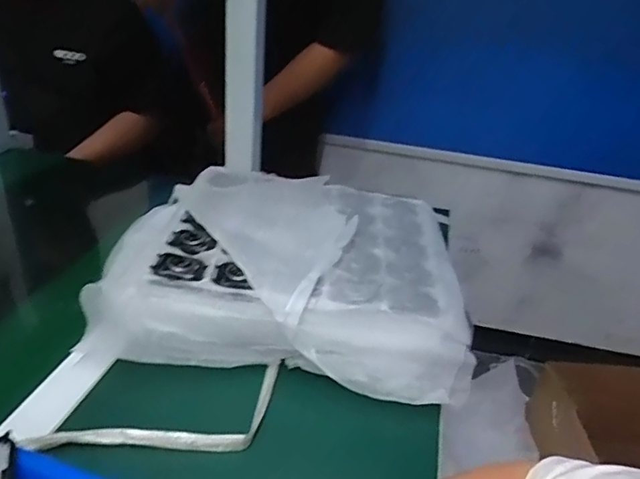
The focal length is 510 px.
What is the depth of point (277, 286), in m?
0.491
